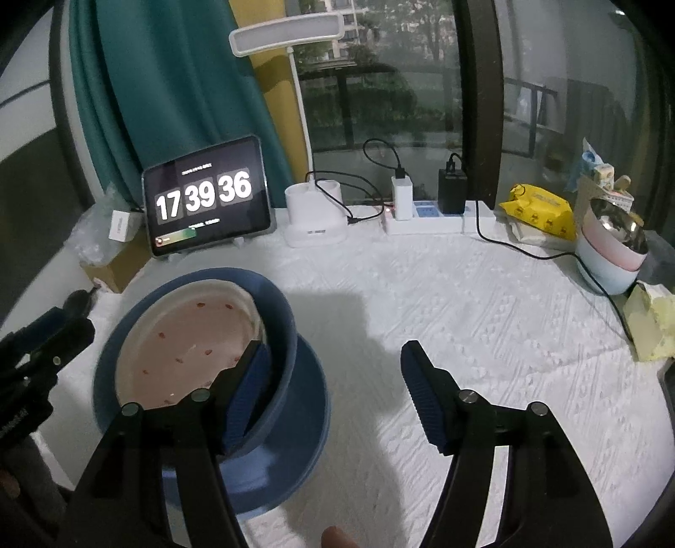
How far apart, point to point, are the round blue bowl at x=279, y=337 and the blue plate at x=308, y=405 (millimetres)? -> Around 60 mm.
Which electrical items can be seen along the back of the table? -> Tablet, lamp, power strip, chargers, cables
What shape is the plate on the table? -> The plate is round.
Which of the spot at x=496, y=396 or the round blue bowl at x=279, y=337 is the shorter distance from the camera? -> The round blue bowl at x=279, y=337 is nearer the lens.
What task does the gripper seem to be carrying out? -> It seems to be handling the nested bowls on the plate, either stacking or unstacking them.
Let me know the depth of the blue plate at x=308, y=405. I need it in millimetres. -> 169 mm from the camera.
